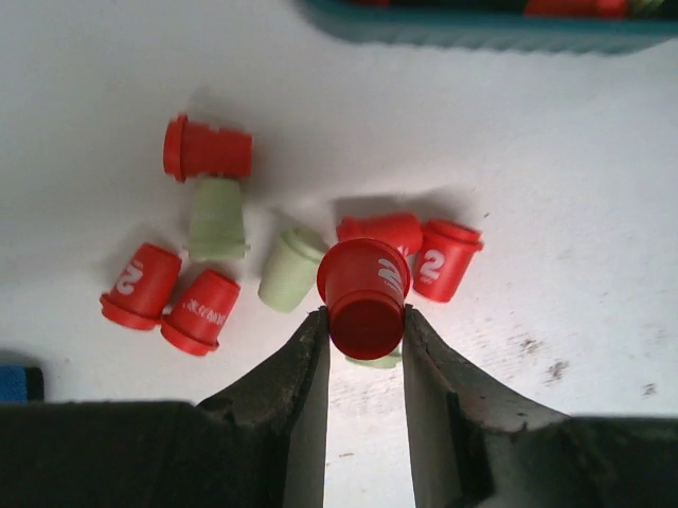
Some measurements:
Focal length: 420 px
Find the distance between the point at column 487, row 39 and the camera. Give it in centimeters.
20.9 cm, roughly.
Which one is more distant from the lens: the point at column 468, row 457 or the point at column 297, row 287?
Probably the point at column 297, row 287.
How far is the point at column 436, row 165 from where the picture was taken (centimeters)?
24.9 cm, roughly.
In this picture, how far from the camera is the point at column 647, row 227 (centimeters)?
Around 26.1 cm.
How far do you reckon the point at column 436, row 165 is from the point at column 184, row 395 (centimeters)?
About 21.3 cm.
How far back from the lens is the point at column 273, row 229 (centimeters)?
25.0 cm from the camera.
